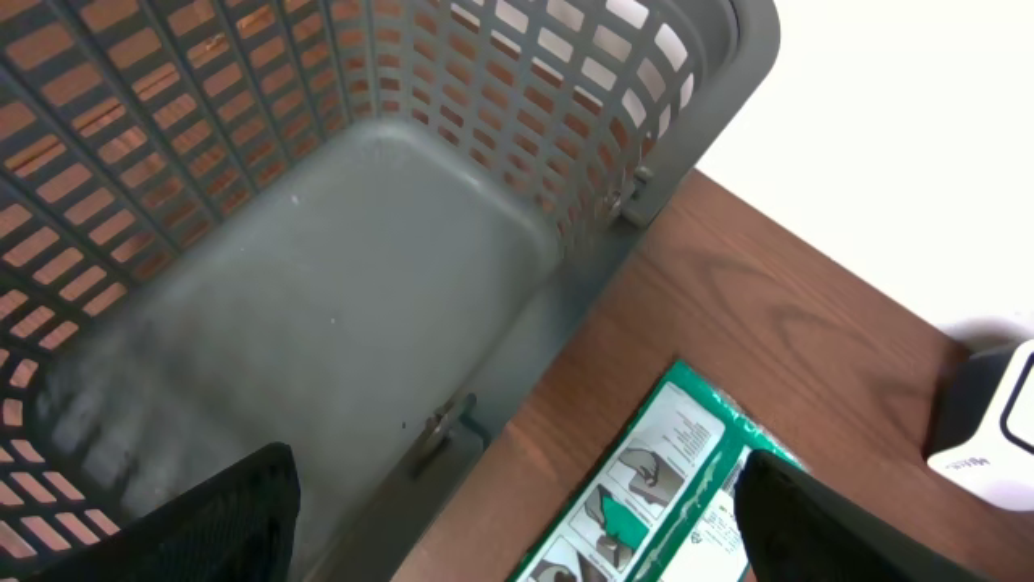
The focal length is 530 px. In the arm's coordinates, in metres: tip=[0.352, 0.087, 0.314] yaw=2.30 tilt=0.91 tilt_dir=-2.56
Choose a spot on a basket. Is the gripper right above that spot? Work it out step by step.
Basket: pixel (323, 243)
Where the gripper would land: (437, 523)
Offset right in the picture: about -0.111 m
Offset up in the picture: about 0.215 m
Picture right, in the arm's axes = (cos(yaw), sin(yaw)) = (cos(2.30), sin(2.30)) = (-0.666, 0.746)
Picture up, in the arm's axes = (-sin(yaw), cos(yaw)) = (-0.746, -0.666)
Move = offset right * picture right + offset up * picture up = -0.111 * (-0.666, 0.746) + 0.215 * (-0.746, -0.666) = (-0.086, -0.226) m
Goal = tip + move = (0.352, 0.087) + (-0.086, -0.226) = (0.266, -0.139) m
Length of the move = sqrt((-0.086)^2 + (-0.226)^2) = 0.242 m
Lined up (within 0.02 m)? 0.242 >= 0.02, so no
